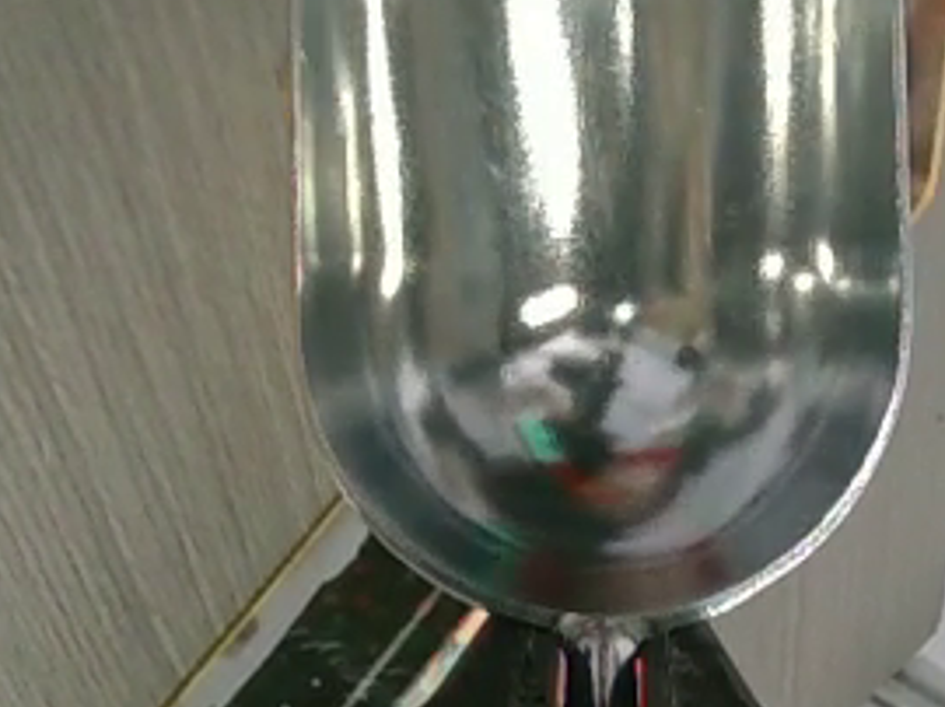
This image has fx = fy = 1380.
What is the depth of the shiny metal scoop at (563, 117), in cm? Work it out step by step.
Physical size ≈ 5.4 cm
Edge pixels: (299, 123), (901, 111)
Size in the image = sqrt((901 - 299)^2 + (123 - 111)^2) = 602 px
Depth = focal length * physical size / size in the image = 1380 * 5.4 / 602 = 12.4 cm
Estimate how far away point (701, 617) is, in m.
0.126
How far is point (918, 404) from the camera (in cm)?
62.2
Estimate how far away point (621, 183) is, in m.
0.121
